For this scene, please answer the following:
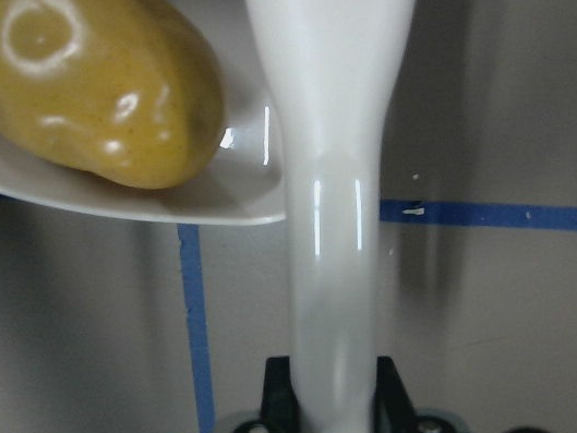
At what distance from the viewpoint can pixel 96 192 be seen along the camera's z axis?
0.184 metres

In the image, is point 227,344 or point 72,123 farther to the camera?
point 227,344

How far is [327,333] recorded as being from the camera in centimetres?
13.1

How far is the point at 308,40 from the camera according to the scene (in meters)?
0.116

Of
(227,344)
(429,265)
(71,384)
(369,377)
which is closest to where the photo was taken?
(369,377)

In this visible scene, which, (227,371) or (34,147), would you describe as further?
(227,371)

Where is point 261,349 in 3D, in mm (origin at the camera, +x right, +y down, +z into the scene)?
(-13, 65, 247)

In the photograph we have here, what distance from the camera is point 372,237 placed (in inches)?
5.17

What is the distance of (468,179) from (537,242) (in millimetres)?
38

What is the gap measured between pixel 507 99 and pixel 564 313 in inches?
3.72

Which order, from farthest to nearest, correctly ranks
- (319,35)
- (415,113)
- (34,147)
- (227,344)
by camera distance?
1. (227,344)
2. (415,113)
3. (34,147)
4. (319,35)

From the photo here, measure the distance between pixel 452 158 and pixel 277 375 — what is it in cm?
10.5

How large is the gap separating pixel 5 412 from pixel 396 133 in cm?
27.8

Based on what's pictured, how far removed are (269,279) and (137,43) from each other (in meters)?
0.124

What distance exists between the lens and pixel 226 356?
25.2 cm

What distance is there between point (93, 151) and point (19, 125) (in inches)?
0.98

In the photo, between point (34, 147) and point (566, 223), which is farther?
point (566, 223)

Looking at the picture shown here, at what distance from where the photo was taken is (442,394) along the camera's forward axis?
238 mm

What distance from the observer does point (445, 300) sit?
0.714 feet

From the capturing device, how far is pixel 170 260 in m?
0.235

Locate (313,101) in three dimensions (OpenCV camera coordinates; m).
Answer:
(0.006, -0.027, 0.120)

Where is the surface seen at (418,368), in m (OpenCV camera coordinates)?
(0.060, 0.070, 0.234)

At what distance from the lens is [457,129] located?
0.188m
